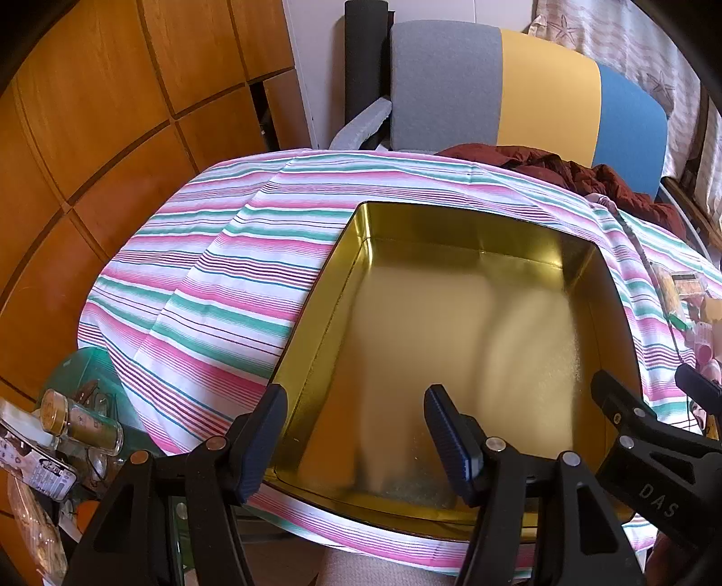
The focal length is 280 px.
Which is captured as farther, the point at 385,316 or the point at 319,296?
the point at 385,316

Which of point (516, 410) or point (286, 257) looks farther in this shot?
point (286, 257)

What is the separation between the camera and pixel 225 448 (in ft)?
0.23

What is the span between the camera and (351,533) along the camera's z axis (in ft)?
0.50

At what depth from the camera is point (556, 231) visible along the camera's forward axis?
223 mm

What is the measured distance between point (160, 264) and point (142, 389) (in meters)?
0.21

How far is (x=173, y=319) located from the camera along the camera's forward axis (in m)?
0.28

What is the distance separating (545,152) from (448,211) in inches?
20.63

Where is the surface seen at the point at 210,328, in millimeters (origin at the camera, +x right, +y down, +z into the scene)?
(-151, 15, 263)

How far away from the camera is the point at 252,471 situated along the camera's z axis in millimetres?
71

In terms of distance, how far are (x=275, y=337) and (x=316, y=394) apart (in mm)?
70

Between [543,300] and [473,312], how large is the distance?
0.273ft

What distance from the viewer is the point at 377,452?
0.602ft

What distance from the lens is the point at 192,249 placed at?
351 mm

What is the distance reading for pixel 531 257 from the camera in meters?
0.26

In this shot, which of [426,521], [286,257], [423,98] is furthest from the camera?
[423,98]

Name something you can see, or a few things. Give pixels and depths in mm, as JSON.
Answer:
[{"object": "gold tin", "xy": [456, 225], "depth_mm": 266}]

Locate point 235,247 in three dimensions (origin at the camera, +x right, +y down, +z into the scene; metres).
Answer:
(-0.158, -0.089, 0.336)
